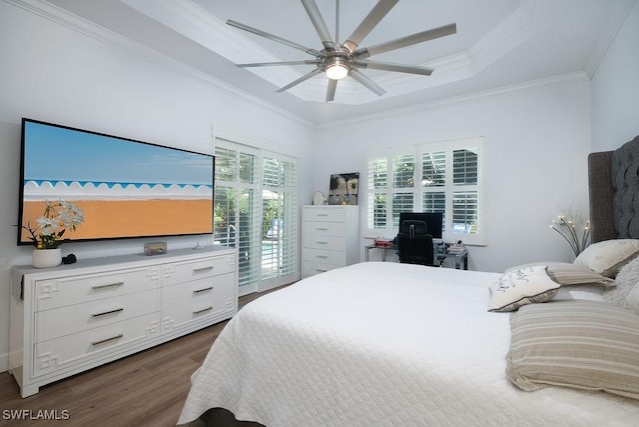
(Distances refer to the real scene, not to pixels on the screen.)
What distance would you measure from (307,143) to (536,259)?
3.67m

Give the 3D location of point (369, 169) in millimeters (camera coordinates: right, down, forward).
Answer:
(812, -708, 4531)

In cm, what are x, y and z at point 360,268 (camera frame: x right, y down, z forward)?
(34, 46, 234)

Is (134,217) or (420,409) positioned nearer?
(420,409)

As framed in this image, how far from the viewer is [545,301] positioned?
1.30 meters

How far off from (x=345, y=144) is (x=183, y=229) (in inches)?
116

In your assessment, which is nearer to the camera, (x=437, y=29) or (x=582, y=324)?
(x=582, y=324)

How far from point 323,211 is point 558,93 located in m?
3.21

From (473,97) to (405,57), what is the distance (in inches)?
44.9

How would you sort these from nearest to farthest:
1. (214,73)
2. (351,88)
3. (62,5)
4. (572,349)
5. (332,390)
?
(572,349) < (332,390) < (62,5) < (214,73) < (351,88)

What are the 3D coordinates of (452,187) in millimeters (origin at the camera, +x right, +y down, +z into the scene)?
(1807, -352, 3814)

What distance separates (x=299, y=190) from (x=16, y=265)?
3.34 metres

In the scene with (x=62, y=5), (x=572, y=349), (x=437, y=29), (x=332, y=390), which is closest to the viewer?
(x=572, y=349)

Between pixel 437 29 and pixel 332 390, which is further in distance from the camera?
pixel 437 29

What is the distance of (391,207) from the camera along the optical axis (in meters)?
4.30

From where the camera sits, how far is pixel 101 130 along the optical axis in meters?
2.45

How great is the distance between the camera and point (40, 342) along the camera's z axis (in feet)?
5.96

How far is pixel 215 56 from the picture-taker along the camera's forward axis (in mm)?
2830

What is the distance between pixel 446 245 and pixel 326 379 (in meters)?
3.04

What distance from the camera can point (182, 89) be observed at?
3055 millimetres

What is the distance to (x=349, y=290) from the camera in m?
1.70

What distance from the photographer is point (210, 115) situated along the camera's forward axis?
132 inches

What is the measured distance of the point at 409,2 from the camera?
243 centimetres
